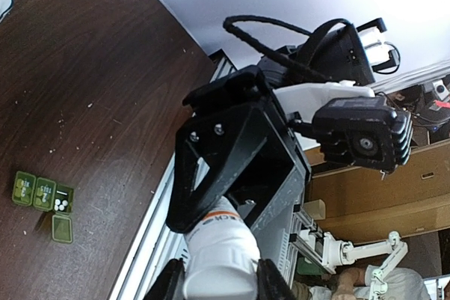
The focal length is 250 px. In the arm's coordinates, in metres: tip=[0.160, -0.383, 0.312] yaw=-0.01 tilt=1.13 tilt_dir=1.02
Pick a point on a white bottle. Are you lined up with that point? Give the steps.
White bottle: pixel (221, 279)
Spot straight below the gripper: (220, 272)
Offset right in the image ≈ -0.009 m
Offset up in the image ≈ -0.002 m
Image right, in the arm's axes = (cos(yaw), sin(yaw)) = (cos(-0.01), sin(-0.01)) = (1.000, -0.010)
Image up, in the arm's axes = (-sin(yaw), cos(yaw)) = (0.010, 1.000)
Move = offset right × image right + offset up × image up = -0.009 × (1.000, -0.010) + (-0.002) × (0.010, 1.000) = (-0.009, -0.002) m
New position = tip + move = (0.160, -0.383) + (-0.009, -0.002) = (0.151, -0.385) m
Length of the move = √((-0.009)² + (-0.002)²) = 0.009 m
Lined up (within 0.02 m)? 0.009 < 0.02, so yes
